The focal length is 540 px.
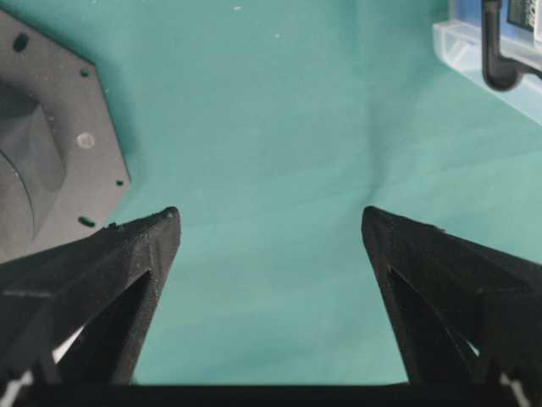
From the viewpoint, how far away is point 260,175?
414mm

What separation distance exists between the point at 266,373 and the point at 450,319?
0.442 m

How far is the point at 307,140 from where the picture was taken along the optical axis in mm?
406

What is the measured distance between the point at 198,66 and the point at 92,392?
0.305m

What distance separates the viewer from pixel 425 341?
0.128 m

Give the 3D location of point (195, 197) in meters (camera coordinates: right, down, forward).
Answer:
(-0.051, -0.001, 0.416)

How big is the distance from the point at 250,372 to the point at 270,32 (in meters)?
0.318

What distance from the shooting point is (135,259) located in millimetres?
128

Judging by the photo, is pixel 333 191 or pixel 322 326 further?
pixel 322 326

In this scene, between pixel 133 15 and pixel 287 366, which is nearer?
pixel 133 15

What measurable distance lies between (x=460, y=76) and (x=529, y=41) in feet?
0.381

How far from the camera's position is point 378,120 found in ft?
1.335

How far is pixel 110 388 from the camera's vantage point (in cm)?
8.3

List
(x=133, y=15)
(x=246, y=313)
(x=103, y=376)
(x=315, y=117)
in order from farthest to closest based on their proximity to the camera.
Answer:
(x=246, y=313), (x=315, y=117), (x=133, y=15), (x=103, y=376)

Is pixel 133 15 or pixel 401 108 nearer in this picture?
pixel 133 15

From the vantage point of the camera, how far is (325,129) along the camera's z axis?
40.3 cm

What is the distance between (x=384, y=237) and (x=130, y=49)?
0.264m

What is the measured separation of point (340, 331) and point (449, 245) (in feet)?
1.326

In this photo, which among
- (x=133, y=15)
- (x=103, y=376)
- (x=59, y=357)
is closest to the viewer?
(x=59, y=357)

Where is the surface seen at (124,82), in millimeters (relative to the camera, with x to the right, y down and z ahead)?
(-93, -78, 362)

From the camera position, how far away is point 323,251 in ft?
1.512

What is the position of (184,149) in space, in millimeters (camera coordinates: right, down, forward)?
(-57, -36, 394)

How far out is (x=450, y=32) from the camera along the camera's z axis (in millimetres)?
358
